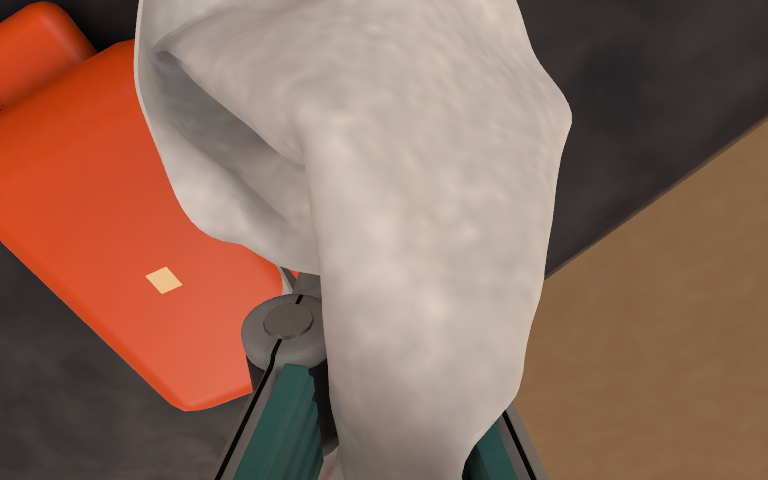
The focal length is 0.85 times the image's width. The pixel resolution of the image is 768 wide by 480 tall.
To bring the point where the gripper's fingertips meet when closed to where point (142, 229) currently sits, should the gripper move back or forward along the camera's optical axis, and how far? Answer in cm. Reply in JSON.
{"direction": "forward", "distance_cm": 15.2}

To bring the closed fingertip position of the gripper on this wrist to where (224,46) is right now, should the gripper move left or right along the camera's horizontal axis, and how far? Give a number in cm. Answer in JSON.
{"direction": "left", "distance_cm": 2.7}

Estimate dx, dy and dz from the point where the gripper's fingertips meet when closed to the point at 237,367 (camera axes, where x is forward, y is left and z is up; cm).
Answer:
(20.1, 7.5, -6.2)

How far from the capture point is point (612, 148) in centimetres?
31.6

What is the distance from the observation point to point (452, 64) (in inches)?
4.40

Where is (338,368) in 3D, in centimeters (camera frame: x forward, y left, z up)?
(9.0, 0.6, -1.8)

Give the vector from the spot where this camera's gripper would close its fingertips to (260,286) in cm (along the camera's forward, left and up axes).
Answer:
(17.0, 5.7, -1.8)

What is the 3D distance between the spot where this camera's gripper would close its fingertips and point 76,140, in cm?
18.3

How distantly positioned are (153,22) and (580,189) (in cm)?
24.6

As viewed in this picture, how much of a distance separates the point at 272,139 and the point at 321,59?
0.047ft

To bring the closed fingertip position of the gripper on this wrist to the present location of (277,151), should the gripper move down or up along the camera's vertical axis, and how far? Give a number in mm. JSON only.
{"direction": "up", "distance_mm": 18}

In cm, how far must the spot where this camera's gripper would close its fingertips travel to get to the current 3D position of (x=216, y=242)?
17.3

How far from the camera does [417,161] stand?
94 mm

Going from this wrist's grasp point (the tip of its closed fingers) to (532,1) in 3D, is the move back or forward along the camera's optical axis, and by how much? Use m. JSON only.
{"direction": "forward", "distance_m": 0.140}

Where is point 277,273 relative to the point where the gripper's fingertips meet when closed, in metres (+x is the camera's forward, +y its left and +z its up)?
(0.168, 0.049, -0.012)

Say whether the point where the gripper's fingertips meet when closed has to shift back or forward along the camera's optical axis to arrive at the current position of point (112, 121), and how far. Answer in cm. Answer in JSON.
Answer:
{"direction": "forward", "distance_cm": 12.3}

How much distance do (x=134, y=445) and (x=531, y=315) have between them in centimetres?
42.6

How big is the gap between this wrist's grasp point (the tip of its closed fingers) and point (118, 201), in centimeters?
18.4

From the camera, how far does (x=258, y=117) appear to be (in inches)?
3.91

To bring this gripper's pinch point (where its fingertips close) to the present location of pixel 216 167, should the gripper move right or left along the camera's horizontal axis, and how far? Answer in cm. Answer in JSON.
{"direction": "left", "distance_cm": 2.6}
